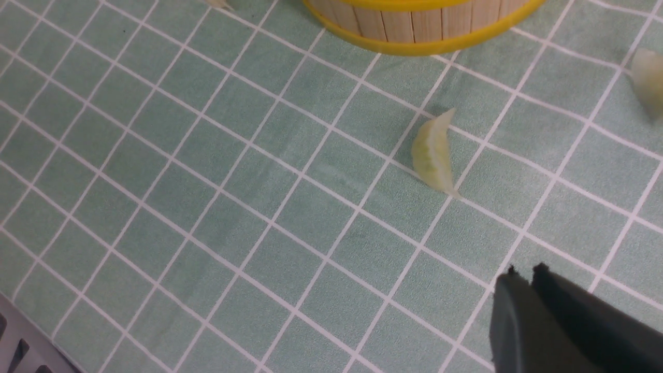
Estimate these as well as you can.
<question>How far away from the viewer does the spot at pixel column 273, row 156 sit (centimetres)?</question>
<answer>34.2</answer>
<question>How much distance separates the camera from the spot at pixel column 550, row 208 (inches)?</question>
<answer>11.5</answer>
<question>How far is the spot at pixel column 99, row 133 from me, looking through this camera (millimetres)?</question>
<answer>382</answer>
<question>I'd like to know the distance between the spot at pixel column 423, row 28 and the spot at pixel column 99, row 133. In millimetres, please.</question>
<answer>267</answer>
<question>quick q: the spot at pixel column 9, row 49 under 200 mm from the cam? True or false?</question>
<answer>false</answer>
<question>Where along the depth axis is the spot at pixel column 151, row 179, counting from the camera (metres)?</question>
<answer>0.361</answer>
